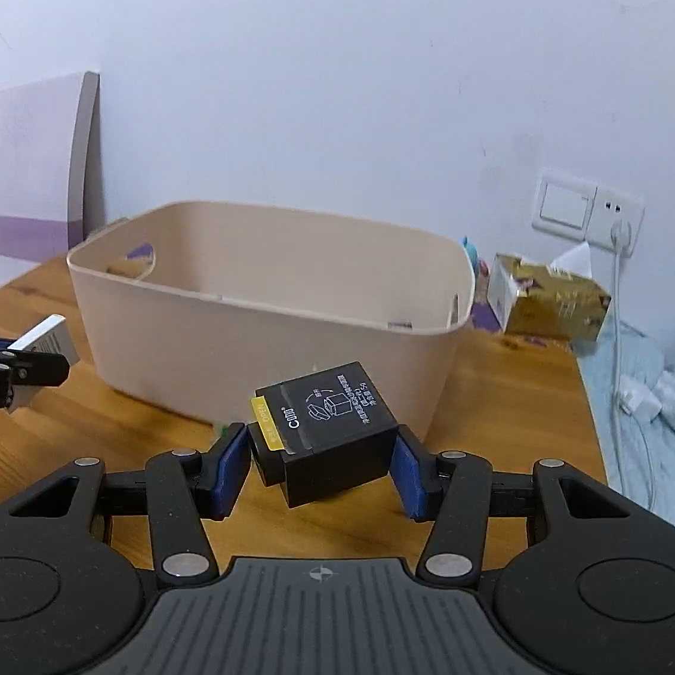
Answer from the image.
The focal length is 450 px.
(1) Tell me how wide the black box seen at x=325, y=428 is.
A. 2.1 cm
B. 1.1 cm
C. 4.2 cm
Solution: C
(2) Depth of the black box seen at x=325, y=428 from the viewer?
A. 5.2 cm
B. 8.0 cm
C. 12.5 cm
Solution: C
